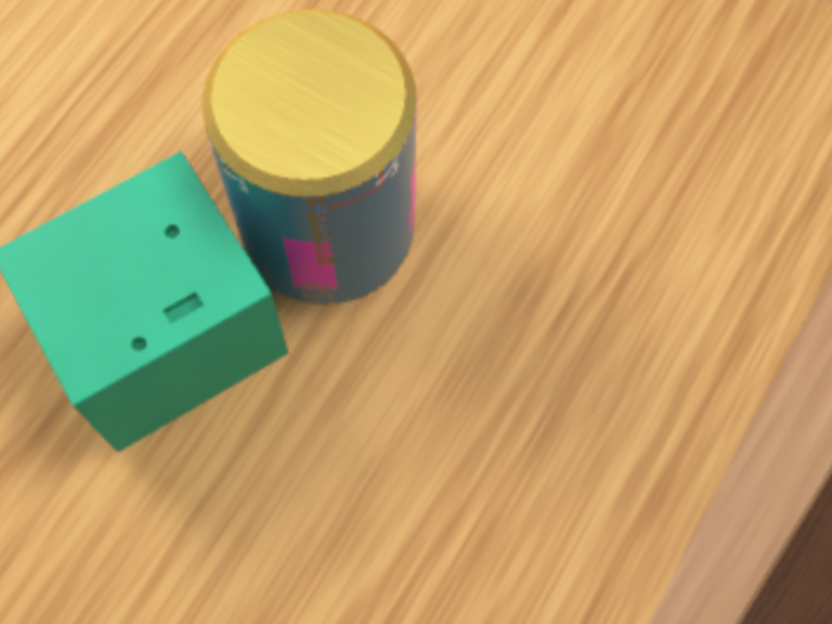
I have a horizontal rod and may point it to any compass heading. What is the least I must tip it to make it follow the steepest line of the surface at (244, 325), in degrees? roughly 90 degrees
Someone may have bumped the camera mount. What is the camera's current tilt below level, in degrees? roughly 69 degrees
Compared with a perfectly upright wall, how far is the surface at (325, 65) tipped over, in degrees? roughly 90 degrees
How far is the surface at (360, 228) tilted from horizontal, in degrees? roughly 90 degrees
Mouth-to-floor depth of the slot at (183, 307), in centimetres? roughly 0.4 cm
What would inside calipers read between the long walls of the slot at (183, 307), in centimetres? roughly 0.6 cm
